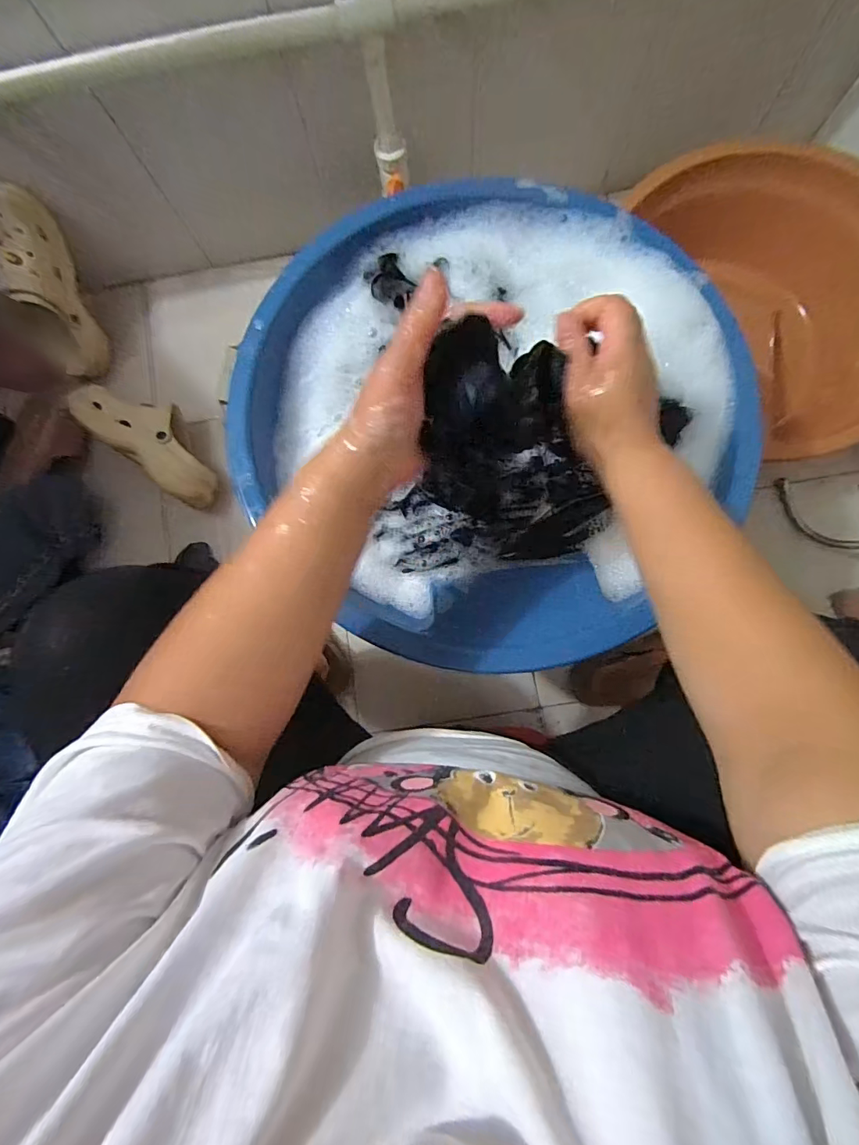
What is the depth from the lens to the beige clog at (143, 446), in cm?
76.0
